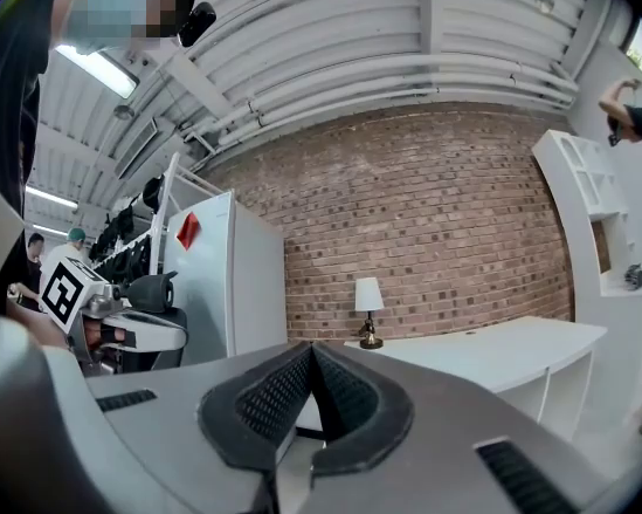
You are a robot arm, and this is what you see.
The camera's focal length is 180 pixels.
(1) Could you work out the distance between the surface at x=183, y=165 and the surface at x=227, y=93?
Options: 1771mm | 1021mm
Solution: 1021mm
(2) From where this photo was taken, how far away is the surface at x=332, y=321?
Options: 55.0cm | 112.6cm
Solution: 112.6cm
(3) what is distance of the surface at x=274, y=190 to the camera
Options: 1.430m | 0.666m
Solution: 1.430m
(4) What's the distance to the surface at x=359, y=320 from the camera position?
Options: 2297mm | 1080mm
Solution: 1080mm
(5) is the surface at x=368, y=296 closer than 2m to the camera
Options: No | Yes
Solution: Yes
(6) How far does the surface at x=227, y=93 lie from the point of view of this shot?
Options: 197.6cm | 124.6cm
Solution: 124.6cm
